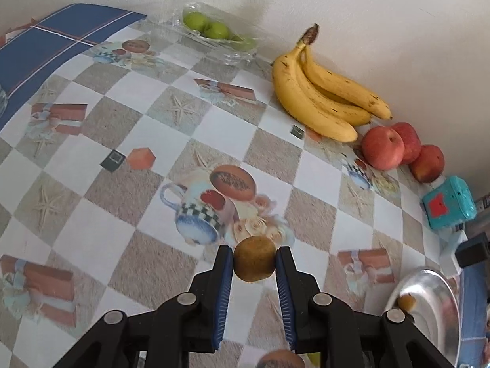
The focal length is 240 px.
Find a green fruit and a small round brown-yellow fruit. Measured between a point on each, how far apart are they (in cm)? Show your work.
Green fruit: at (217, 29), depth ≈ 35.8 cm
Small round brown-yellow fruit: at (254, 255), depth ≈ 12.0 cm
Difference across the image ≈ 31.7 cm
Depth difference = 35.8 − 12.0 = 23.8 cm
Distance = √(difference across the image² + depth difference²) = √(31.7² + 23.8²) = 39.6 cm
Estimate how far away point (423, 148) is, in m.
0.389
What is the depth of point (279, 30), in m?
0.375
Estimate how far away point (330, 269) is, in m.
0.255
